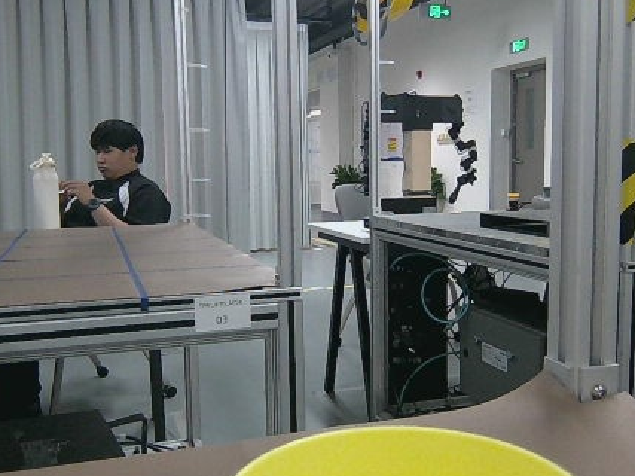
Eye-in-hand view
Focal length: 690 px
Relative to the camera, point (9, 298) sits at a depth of 0.978 meters.
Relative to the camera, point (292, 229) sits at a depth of 1.027 meters.
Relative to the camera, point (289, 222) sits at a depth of 1.024 meters.
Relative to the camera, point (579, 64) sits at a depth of 0.416 meters.
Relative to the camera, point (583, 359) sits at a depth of 0.441 meters.
